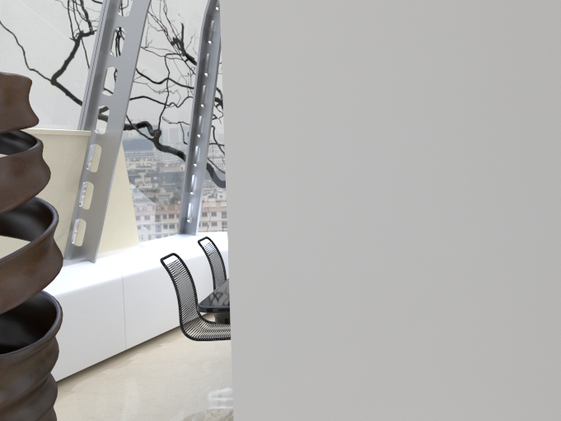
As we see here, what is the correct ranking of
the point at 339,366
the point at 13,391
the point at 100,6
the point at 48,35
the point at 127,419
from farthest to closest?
the point at 100,6, the point at 48,35, the point at 127,419, the point at 13,391, the point at 339,366

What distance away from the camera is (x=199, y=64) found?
6.94m

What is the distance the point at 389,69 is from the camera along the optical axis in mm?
263

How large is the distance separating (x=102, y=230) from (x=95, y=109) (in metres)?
1.08

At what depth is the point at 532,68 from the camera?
9.7 inches

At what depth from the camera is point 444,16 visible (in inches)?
10.1

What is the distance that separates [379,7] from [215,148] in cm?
711

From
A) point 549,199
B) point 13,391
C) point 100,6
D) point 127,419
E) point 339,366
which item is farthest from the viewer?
point 100,6

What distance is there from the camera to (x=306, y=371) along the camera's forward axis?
28 centimetres

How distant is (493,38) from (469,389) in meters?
0.13

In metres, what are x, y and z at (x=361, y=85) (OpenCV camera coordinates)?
(0.03, -0.05, 0.27)

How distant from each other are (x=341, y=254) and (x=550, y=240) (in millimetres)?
76

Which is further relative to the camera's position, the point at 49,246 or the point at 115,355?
the point at 115,355

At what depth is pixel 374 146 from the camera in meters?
0.27

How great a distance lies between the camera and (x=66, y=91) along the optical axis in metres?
5.34

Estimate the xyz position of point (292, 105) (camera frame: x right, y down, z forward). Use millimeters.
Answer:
(4, -40, 277)

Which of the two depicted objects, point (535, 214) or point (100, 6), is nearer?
point (535, 214)

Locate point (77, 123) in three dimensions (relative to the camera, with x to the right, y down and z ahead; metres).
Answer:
(-1.51, -0.64, 5.56)

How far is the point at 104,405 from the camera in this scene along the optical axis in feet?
15.0

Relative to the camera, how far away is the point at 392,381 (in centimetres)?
27

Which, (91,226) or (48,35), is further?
(91,226)

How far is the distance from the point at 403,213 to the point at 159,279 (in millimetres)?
5988

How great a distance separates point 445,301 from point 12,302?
2.64 m
